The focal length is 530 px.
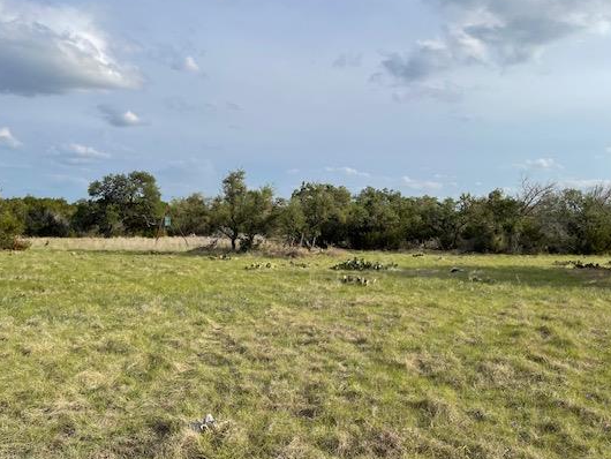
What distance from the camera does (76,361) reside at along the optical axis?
702cm

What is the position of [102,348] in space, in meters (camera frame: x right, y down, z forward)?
(-2.90, 1.71, 7.67)

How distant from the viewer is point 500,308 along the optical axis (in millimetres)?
10843

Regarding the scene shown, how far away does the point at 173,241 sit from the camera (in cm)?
3326

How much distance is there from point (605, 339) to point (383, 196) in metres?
33.3

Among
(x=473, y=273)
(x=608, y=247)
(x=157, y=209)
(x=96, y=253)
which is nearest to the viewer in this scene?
(x=473, y=273)

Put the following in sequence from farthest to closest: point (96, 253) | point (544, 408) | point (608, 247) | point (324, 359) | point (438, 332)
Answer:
point (608, 247) → point (96, 253) → point (438, 332) → point (324, 359) → point (544, 408)

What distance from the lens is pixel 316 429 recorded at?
4925 mm

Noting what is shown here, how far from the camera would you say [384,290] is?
13620mm

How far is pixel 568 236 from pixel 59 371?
36.3 metres

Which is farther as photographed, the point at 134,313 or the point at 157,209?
the point at 157,209

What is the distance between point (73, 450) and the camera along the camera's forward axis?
459 cm

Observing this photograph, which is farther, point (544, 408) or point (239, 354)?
point (239, 354)

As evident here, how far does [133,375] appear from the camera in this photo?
6568mm

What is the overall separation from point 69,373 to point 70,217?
48.2 m

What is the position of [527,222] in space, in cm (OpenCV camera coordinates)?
(1543, -52, 3635)

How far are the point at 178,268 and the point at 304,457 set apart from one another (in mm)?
14949

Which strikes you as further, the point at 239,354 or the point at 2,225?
the point at 2,225

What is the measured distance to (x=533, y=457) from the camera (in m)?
4.41

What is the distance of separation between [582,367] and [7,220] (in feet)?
101

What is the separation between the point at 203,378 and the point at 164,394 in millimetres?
625

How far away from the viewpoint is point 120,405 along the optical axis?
18.4 feet

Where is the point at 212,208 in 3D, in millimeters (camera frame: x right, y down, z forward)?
(-5081, -1159, 29461)
